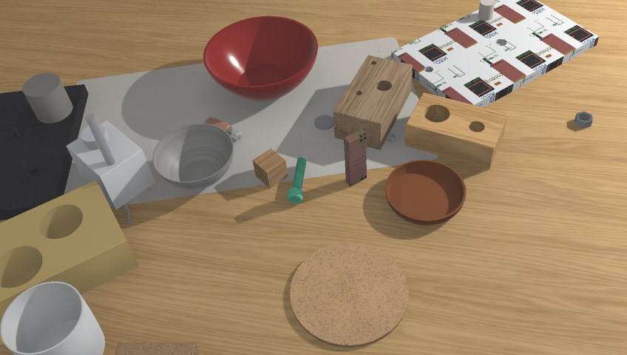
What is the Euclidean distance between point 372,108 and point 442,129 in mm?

75

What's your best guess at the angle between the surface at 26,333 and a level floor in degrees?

88

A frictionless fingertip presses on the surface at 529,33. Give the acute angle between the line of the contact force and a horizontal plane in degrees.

90

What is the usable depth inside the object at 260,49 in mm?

46

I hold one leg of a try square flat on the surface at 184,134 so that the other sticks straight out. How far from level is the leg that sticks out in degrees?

19

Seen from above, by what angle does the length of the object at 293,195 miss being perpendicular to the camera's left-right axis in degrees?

12

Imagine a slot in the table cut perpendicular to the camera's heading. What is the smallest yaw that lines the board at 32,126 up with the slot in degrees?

86

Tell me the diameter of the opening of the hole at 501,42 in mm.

13

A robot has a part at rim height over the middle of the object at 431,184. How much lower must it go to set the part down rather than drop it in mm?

11

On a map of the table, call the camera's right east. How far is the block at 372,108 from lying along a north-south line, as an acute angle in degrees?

29

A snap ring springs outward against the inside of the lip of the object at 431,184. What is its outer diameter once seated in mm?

74

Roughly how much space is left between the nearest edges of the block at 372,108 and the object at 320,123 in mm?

9

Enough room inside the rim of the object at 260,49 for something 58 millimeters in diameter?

yes

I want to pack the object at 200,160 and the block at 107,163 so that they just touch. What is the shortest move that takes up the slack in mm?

7

